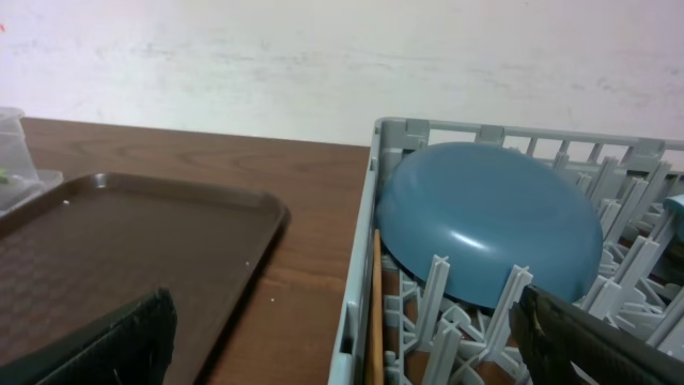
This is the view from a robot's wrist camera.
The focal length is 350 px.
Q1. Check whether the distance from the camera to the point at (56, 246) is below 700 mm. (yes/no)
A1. Yes.

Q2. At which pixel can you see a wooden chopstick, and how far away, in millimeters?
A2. (375, 310), 250 mm

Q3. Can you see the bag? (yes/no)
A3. No.

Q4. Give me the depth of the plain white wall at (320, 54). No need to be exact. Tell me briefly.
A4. 547 mm.

